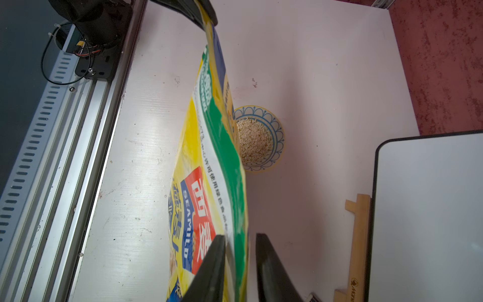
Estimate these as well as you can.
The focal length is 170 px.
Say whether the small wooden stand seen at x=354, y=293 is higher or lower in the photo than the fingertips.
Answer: Lower.
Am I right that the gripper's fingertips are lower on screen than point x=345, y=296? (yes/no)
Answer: No.
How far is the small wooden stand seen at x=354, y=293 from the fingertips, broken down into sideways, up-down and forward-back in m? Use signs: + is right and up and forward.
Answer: [0.180, -0.219, 0.081]
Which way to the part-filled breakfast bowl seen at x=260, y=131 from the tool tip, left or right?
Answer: right
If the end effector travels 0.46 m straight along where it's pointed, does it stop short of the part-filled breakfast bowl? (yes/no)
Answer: No.
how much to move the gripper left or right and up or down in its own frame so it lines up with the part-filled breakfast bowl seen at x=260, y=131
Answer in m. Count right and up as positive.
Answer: [0.041, -0.035]
